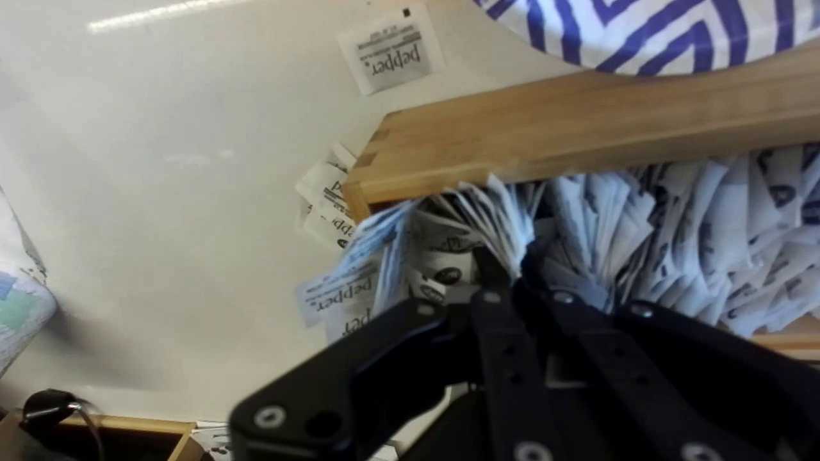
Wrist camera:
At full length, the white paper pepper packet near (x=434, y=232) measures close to 0.022 m.
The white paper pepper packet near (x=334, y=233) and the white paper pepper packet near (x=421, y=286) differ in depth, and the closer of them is the white paper pepper packet near (x=421, y=286).
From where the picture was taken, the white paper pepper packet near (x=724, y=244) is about 0.133 m away.
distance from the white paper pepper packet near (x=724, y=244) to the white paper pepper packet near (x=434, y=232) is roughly 0.086 m
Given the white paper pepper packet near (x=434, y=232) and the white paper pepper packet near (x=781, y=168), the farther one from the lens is the white paper pepper packet near (x=434, y=232).
